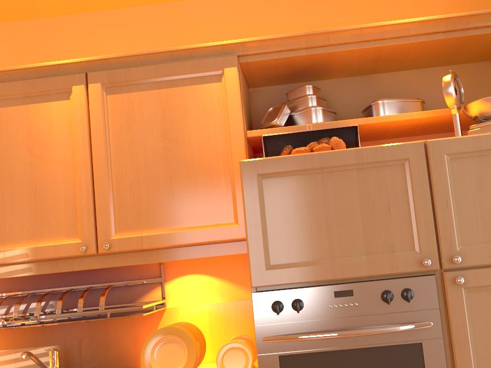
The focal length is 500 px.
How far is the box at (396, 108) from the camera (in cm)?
205.7
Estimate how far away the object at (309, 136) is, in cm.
180.7
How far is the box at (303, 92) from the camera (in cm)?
209.1
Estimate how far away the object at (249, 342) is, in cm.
194.5
